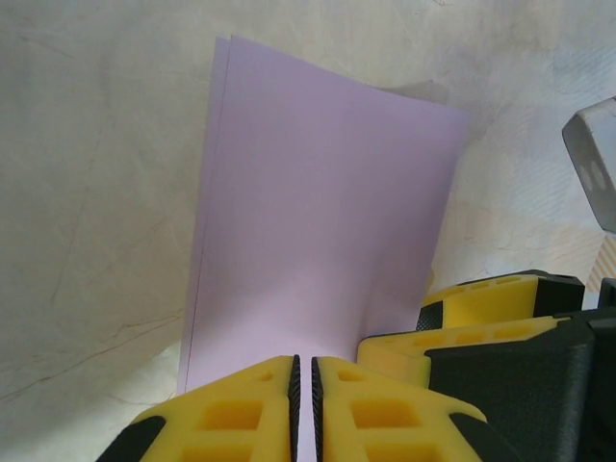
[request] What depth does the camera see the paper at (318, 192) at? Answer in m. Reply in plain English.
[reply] The distance between the lens and the paper at (318, 192) is 0.111 m.
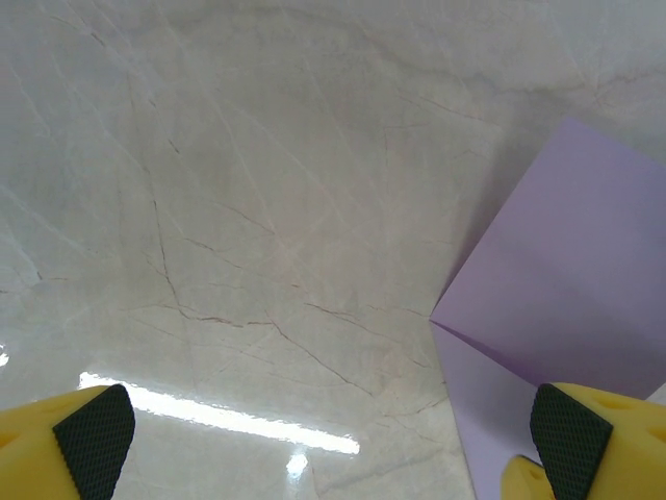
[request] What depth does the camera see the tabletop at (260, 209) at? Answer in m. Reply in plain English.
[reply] The distance between the lens and the tabletop at (260, 209) is 0.155 m.
